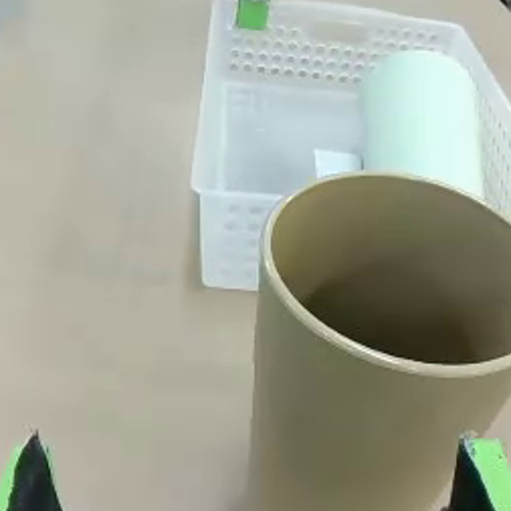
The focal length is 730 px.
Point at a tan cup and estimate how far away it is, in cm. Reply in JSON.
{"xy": [406, 301], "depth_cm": 25.4}
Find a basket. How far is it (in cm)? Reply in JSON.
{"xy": [281, 85], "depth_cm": 61.9}
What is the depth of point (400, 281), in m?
0.251
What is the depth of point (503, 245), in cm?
22.2
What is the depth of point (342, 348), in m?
0.172
